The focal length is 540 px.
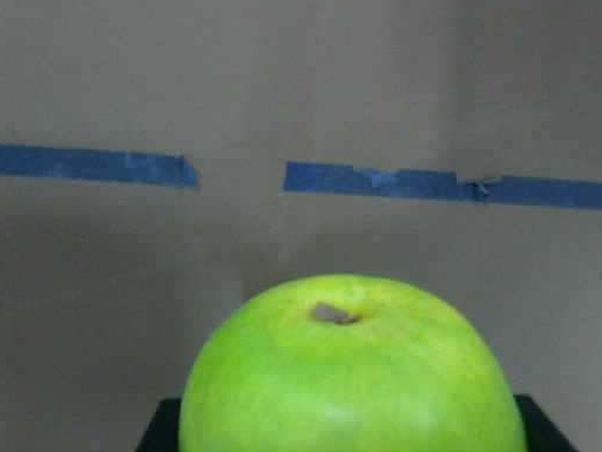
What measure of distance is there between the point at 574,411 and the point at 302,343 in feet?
0.428

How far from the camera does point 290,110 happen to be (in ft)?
0.577

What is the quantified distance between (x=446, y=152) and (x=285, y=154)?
0.054 metres

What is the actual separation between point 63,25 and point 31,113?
1.14 inches

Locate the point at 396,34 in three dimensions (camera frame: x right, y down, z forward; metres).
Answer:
(0.031, -0.062, 0.174)

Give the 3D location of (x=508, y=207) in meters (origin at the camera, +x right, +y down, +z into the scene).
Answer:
(0.072, -0.007, 0.190)

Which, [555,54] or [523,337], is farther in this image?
[523,337]

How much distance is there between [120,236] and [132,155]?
0.089ft

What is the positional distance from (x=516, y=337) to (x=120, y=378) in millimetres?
143

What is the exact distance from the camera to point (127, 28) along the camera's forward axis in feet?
0.545

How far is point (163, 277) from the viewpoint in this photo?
0.601 ft

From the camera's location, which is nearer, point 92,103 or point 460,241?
point 92,103

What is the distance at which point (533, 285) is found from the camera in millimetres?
197

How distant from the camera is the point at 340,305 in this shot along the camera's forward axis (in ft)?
0.529

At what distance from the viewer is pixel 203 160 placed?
0.176 meters

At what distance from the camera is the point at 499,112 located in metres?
0.183

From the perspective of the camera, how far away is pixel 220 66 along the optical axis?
17.1cm

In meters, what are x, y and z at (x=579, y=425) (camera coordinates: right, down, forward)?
(0.107, 0.077, 0.211)

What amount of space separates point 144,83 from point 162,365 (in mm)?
95

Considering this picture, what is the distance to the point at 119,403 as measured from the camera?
0.191 meters

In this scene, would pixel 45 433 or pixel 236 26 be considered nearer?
pixel 236 26
